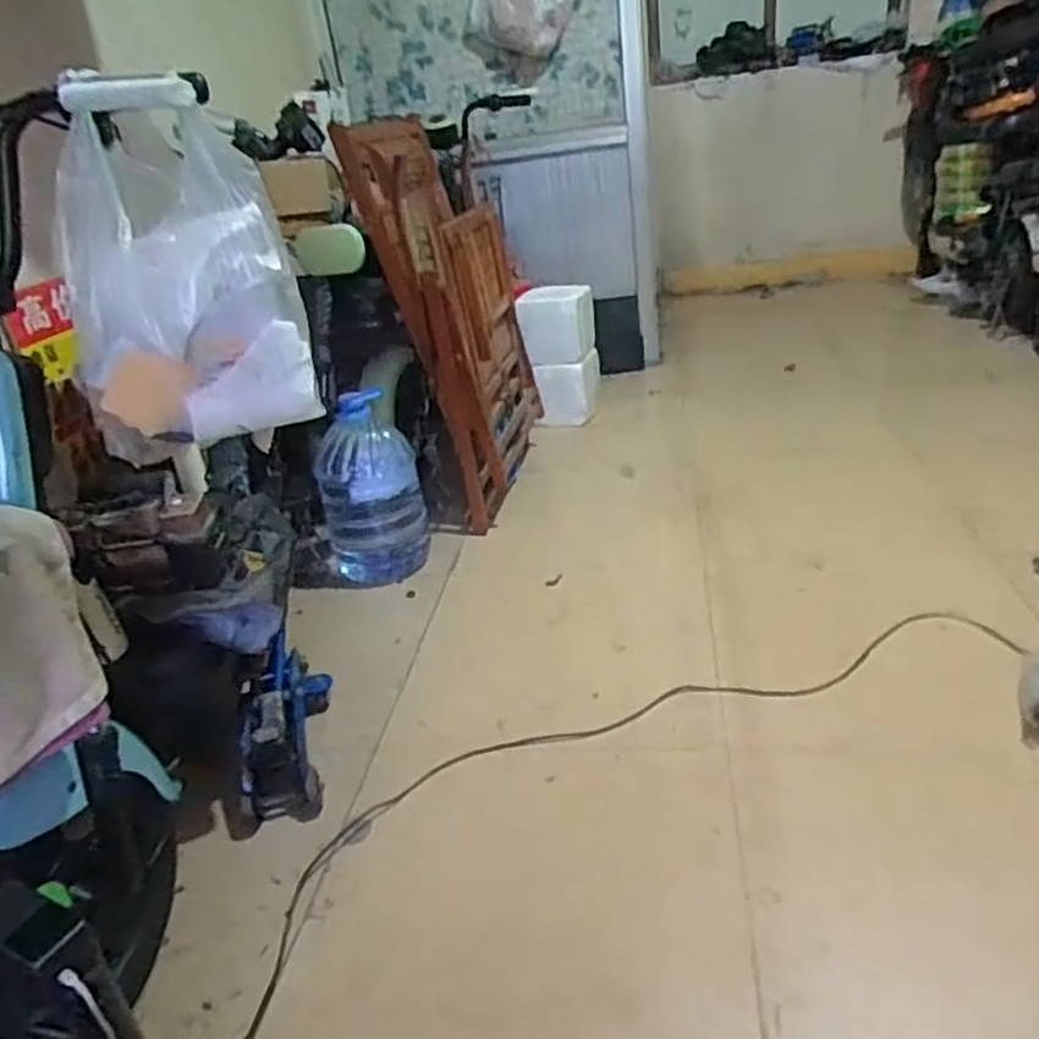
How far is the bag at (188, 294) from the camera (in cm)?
92.0
